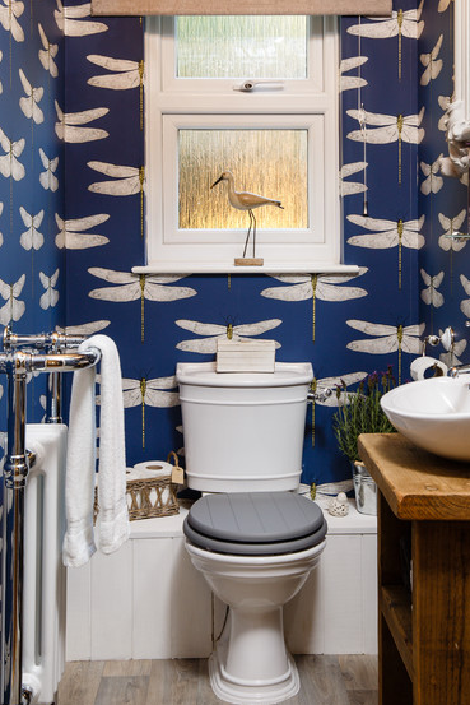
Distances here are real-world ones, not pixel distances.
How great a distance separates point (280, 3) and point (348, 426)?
4.46 feet

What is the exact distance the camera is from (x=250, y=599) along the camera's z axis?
7.26 ft

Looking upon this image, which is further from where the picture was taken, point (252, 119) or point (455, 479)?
point (252, 119)

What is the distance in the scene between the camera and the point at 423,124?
8.80 feet

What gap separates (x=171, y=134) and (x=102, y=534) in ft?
4.90

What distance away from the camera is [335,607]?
2.53m

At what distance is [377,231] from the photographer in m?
2.77

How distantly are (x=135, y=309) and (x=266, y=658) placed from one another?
1129 mm

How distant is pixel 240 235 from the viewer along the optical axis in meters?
2.82

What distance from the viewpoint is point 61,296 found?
2750 millimetres

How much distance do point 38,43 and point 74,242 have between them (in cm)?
67

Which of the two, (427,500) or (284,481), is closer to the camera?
(427,500)

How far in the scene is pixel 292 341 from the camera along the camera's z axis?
9.13 feet

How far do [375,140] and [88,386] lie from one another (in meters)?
1.51

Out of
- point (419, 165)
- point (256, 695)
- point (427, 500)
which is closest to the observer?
point (427, 500)

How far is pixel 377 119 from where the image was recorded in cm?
274

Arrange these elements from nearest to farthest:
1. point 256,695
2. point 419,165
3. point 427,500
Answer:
point 427,500, point 256,695, point 419,165

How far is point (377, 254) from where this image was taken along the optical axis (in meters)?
2.77

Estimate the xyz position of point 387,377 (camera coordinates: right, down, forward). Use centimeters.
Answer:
(50, 8, 276)

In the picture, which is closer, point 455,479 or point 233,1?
point 455,479

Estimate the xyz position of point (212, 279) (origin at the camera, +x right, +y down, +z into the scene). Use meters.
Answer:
(-0.07, -0.24, 2.76)

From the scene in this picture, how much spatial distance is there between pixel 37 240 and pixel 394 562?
49.3 inches

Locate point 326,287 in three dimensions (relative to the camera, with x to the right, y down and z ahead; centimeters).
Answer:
(30, -21, 277)
